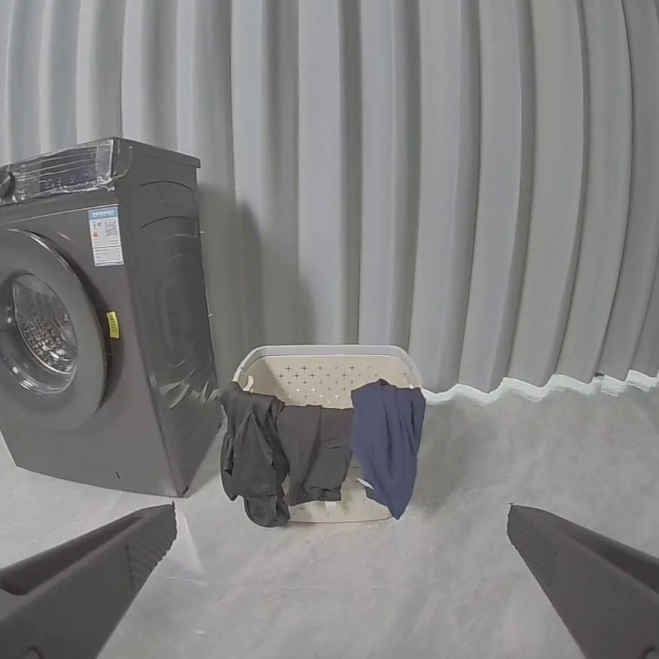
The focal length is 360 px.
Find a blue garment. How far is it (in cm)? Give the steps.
Location: (385, 413)
Edge pixels: (351, 444), (417, 452)
Size in the image = √((417 - 351)² + (452 - 444)²) = 66 px
Physical size ≈ 12.1 cm
Distance from the camera = focal length × physical size / size in the image = 360 × 12.1 / 66 = 66.0 cm
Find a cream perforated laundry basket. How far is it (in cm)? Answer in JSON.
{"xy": [321, 376], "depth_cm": 91.4}
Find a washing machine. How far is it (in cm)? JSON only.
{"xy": [74, 251], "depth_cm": 61.2}
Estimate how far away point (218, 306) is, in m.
1.186
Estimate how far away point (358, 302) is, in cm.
125.9
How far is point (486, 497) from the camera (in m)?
0.831
